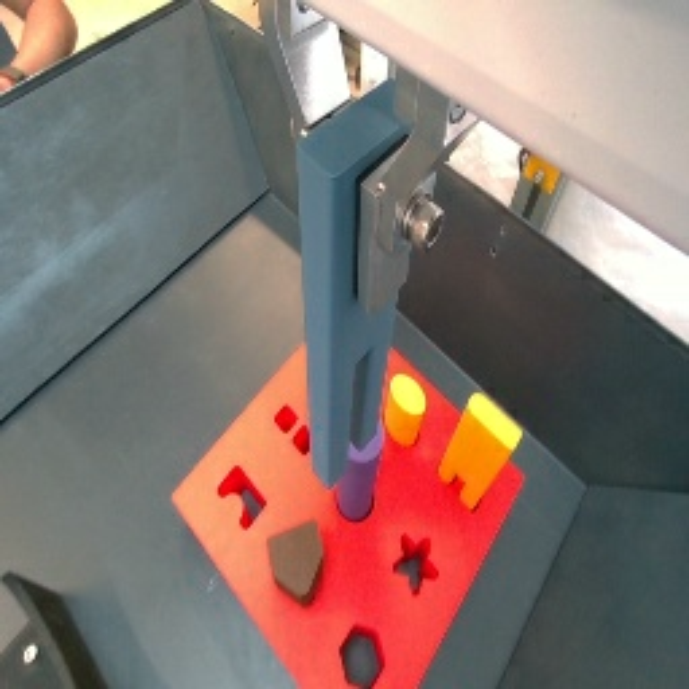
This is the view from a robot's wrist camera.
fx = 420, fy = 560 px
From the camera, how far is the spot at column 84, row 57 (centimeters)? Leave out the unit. 48.0
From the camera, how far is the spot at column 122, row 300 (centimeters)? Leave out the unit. 50.8
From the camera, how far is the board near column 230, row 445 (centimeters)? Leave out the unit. 39.5
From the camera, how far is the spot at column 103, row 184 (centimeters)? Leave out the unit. 49.5
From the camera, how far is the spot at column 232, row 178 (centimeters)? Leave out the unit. 57.8
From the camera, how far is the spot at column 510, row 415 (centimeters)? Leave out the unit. 47.0
